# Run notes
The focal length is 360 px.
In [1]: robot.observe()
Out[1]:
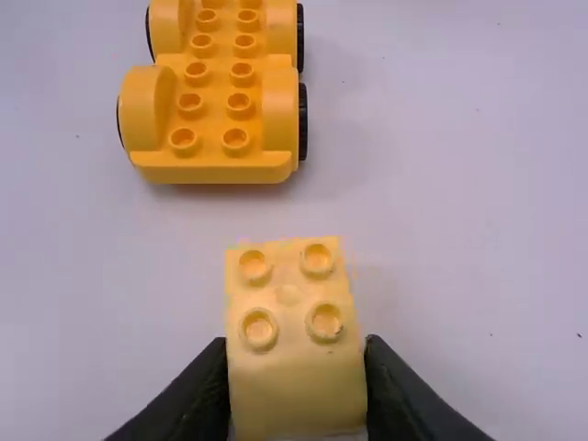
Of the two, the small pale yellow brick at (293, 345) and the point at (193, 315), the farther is the point at (193, 315).
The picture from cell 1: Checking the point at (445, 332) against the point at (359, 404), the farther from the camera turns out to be the point at (445, 332).
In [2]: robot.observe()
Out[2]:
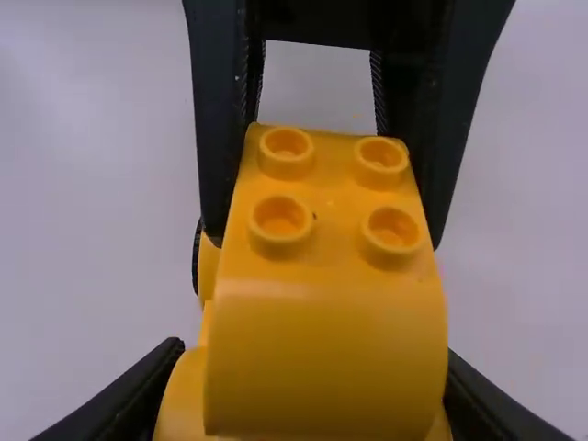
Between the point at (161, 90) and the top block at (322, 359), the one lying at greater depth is the point at (161, 90).
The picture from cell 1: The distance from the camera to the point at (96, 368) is 0.101 metres.
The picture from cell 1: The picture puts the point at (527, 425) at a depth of 0.097 metres.
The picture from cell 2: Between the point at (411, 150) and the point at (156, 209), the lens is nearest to the point at (411, 150).
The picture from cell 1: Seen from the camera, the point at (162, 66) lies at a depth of 0.117 metres.
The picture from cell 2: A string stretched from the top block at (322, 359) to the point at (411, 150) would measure 0.042 metres.
